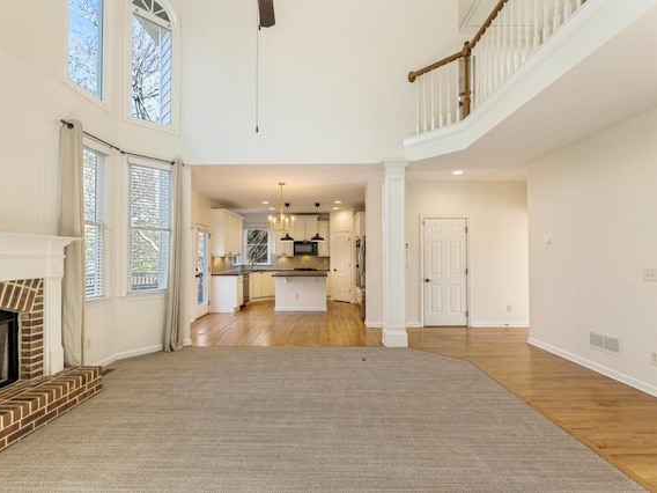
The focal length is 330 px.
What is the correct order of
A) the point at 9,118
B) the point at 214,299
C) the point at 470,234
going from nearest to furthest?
the point at 9,118
the point at 470,234
the point at 214,299

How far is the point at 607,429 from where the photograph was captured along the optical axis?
2.54 meters

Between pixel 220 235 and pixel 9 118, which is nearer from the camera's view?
pixel 9 118

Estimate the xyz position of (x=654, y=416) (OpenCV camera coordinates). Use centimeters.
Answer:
(269, 140, 278)

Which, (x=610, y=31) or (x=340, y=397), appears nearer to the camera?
(x=610, y=31)

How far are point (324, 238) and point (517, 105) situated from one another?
7327 mm

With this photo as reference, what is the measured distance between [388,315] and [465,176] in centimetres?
288

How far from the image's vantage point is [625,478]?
1.98 metres

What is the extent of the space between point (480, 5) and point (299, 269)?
7623 millimetres

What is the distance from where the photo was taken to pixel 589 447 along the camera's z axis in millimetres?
2297

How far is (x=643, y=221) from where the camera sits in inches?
132

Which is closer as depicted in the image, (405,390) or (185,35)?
(405,390)

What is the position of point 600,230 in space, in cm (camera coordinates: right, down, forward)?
(312, -18, 384)

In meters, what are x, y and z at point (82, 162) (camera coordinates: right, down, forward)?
(-2.61, -0.89, 3.44)

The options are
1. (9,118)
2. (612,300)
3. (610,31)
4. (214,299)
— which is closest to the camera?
(610,31)

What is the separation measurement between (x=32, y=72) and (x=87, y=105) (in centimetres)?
66

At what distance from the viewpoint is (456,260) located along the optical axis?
6127 millimetres

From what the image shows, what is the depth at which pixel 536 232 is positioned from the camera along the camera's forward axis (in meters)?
4.95

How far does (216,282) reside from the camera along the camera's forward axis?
766cm

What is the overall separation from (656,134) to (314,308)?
6.42m

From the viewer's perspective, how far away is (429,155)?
4598 millimetres

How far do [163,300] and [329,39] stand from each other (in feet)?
14.5

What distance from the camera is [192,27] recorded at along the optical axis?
475cm
